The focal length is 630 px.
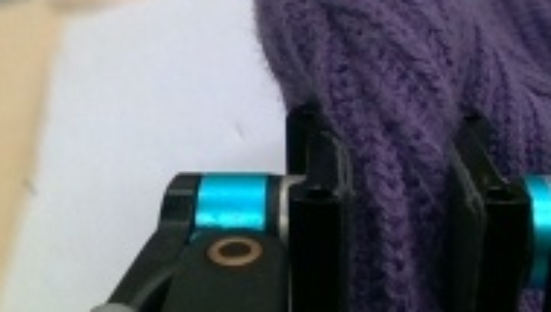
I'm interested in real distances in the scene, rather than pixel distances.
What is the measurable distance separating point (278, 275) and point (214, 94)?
22.9 cm

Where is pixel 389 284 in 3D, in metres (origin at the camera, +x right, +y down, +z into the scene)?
(0.016, 0.018, 0.088)

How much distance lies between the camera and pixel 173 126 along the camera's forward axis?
11.23 inches

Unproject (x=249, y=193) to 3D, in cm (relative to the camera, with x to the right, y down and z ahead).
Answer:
(-0.3, 0.5, 8.7)

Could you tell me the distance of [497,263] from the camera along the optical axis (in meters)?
0.08

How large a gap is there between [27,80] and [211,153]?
6.57 inches

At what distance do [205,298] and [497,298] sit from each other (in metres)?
0.04

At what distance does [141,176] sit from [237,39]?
0.292 ft

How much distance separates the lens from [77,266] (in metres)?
0.25

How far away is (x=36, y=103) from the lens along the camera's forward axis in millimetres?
361

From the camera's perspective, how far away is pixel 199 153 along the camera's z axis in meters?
0.27

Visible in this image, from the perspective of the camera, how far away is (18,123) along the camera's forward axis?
1.159ft

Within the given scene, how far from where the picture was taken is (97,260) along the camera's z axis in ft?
0.81

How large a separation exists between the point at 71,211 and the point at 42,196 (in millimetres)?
21

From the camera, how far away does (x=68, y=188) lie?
0.28 metres

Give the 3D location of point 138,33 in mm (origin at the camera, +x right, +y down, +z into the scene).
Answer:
(-73, -66, 342)

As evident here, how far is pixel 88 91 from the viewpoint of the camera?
1.053 feet

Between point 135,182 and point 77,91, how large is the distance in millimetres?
80
